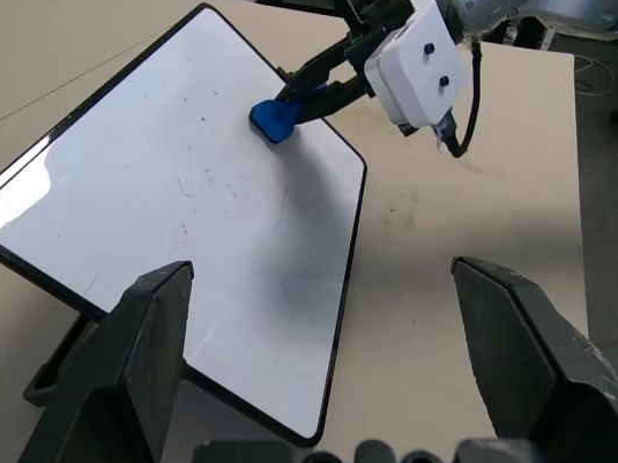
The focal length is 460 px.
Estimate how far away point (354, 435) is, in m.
0.251
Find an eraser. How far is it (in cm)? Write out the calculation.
Location: (274, 119)
Opposite edges: (249, 120), (294, 122)
Size in pixels = √((294 − 249)² + (122 − 120)²) = 45 px
Actual size ≈ 3.5 cm
Distance from the camera = focal length × actual size / size in pixels = 460 × 3.5 / 45 = 35.8 cm
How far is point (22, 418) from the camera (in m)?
0.241
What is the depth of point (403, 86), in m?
0.226
